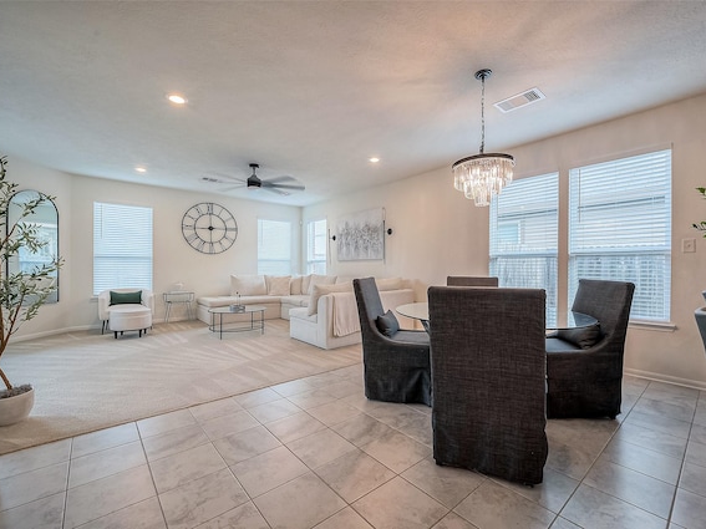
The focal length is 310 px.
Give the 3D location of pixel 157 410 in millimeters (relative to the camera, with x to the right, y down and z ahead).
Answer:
(-1529, 1146, 2533)

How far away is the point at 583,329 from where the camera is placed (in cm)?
225

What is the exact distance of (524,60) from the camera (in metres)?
2.24

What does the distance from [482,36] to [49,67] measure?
3.23m

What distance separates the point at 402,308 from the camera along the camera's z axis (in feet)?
9.01

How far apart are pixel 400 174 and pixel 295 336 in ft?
10.3

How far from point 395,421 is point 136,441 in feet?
5.70

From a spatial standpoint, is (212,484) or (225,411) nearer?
(212,484)

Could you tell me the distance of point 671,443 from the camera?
74.0 inches

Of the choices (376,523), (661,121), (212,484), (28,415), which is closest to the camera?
(376,523)

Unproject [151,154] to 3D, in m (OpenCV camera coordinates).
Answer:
(-2.76, -1.51, 4.43)

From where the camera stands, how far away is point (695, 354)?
271cm

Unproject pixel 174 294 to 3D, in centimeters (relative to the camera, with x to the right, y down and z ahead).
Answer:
(-347, 59, 630)

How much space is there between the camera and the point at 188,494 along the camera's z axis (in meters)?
1.60

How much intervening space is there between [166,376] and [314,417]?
1829mm

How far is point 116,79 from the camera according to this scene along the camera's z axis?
2.64m

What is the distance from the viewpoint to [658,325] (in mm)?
2884

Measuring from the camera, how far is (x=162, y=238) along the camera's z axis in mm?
6270

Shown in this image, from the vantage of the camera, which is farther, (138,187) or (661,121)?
(138,187)

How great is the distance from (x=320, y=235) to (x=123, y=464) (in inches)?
235

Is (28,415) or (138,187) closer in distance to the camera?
(28,415)

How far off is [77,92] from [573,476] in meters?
4.66

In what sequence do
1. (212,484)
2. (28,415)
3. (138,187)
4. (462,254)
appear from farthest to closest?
1. (138,187)
2. (462,254)
3. (28,415)
4. (212,484)
